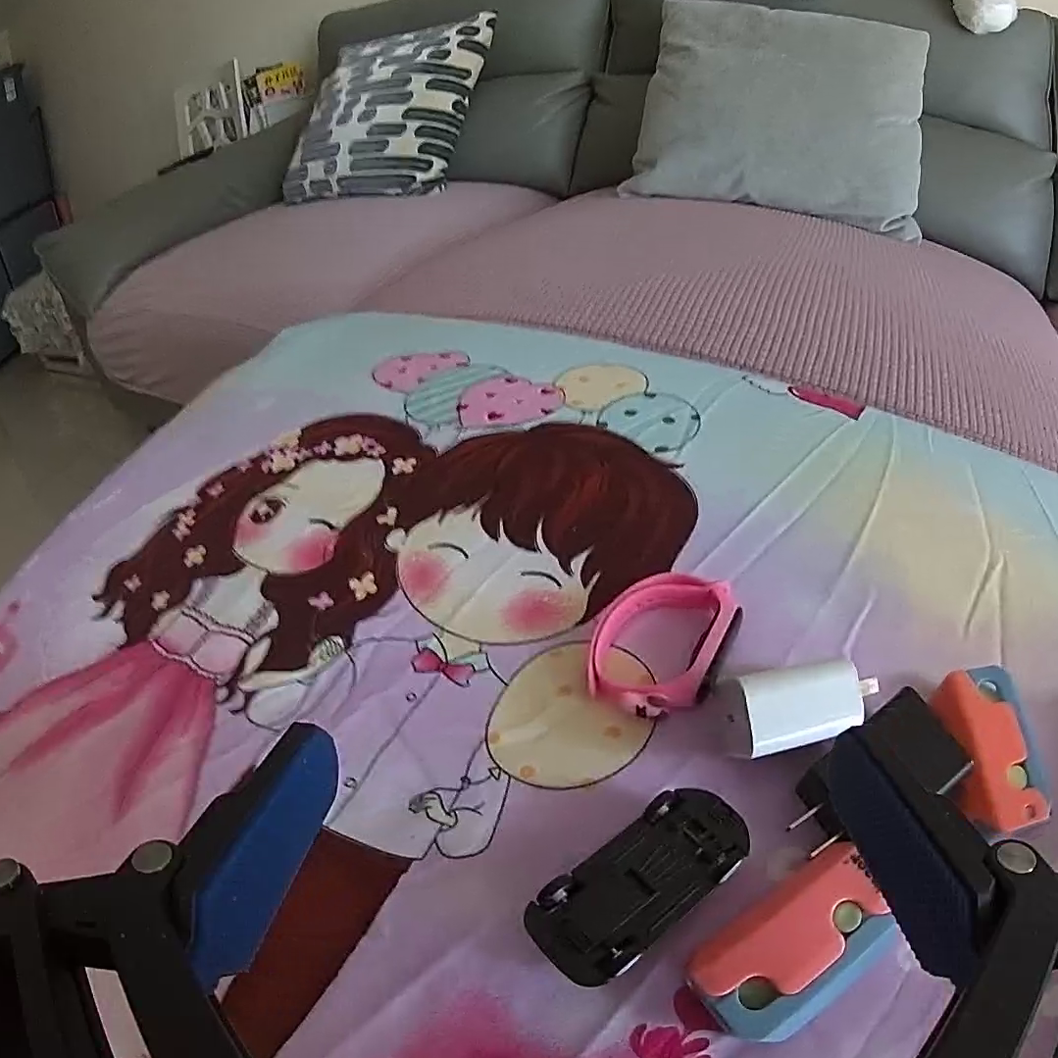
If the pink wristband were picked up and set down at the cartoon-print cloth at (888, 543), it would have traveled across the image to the right.
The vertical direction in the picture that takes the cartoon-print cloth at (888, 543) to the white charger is down.
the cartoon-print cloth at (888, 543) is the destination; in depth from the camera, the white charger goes farther
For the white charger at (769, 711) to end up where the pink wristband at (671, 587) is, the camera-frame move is 2.3 cm left, 3.6 cm up and 6.0 cm forward.
